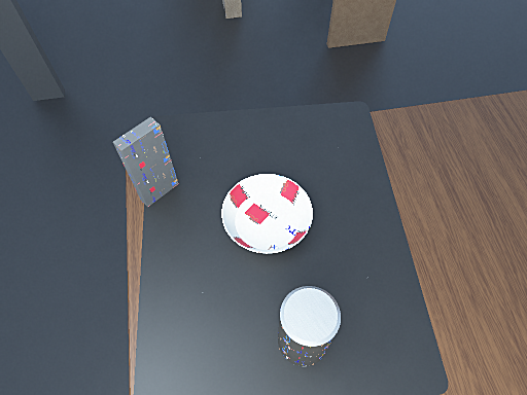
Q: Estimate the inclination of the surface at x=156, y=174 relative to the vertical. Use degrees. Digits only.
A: 0
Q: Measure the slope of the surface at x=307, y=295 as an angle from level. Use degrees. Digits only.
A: 0
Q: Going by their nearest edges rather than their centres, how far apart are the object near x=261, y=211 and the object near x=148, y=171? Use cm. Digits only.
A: 9
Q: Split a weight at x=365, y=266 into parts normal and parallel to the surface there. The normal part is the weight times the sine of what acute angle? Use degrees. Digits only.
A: 90
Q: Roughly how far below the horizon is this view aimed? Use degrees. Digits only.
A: 59
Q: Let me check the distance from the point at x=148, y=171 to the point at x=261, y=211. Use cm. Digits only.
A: 18
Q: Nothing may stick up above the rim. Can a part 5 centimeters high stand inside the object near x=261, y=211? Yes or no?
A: No.
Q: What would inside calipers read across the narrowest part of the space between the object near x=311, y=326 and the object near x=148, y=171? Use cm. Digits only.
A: 27
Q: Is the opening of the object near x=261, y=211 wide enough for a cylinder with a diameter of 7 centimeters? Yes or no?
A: Yes.
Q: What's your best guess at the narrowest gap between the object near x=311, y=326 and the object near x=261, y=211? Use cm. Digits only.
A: 8
